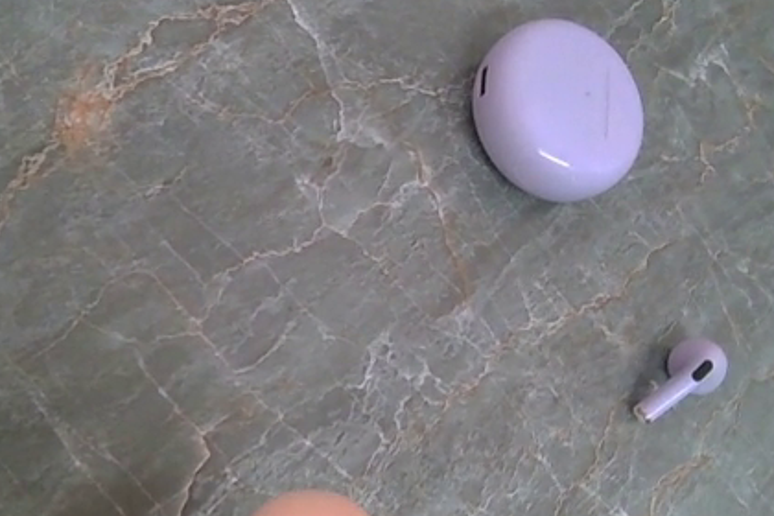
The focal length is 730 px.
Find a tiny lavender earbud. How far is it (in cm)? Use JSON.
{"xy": [699, 363], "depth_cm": 19.7}
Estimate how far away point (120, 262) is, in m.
0.152
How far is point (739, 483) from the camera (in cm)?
21.4
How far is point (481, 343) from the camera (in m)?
0.185
